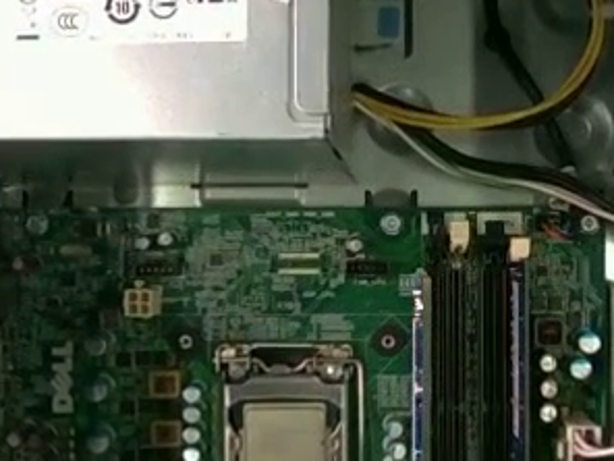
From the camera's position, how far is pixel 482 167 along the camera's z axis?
0.297 meters

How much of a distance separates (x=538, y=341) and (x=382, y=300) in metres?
0.058

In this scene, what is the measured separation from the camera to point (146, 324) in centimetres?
31.0

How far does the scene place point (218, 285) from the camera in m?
0.308

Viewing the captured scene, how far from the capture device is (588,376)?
0.292 metres

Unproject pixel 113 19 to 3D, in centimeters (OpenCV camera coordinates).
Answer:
(-3.8, -4.2, 16.7)

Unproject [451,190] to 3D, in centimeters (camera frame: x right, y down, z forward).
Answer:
(5.4, -1.5, 30.7)

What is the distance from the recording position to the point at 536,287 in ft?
0.971

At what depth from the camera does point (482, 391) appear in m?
0.291

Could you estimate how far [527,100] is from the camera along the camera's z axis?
0.307 metres

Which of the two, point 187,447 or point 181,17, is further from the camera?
point 187,447

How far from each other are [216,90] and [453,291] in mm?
155

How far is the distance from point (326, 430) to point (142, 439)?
0.069 m

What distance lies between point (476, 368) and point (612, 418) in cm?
5.8

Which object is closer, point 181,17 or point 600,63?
point 181,17

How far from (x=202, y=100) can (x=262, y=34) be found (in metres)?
0.018

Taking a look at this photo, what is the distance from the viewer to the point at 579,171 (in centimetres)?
30.3

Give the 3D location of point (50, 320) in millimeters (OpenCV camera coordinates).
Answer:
(-95, 34, 314)

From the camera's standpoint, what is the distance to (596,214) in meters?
0.293

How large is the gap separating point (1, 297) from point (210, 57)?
0.187 meters
